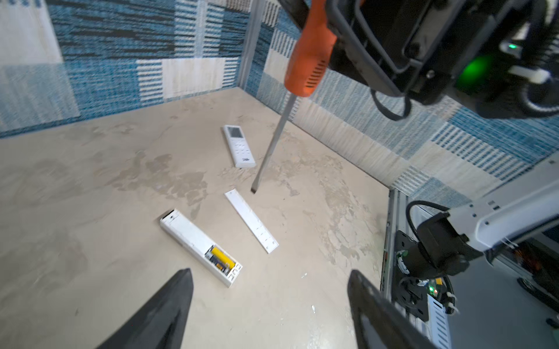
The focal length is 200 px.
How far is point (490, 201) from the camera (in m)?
0.325
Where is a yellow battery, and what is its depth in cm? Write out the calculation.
Position in the image: (216, 251)
Edges: (213, 248), (233, 266)
Size in pixels = sqrt((233 - 213)^2 + (266 - 248)^2) = 27 px
Real size ≈ 4.2 cm
Distance from the camera = focal length * real size / size in pixels = 200 * 4.2 / 27 = 31.1 cm
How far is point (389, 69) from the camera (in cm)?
10.9
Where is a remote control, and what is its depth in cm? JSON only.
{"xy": [241, 153], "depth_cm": 52.1}
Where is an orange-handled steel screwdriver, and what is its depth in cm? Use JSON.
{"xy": [309, 60], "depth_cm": 10.8}
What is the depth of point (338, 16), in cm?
8.2
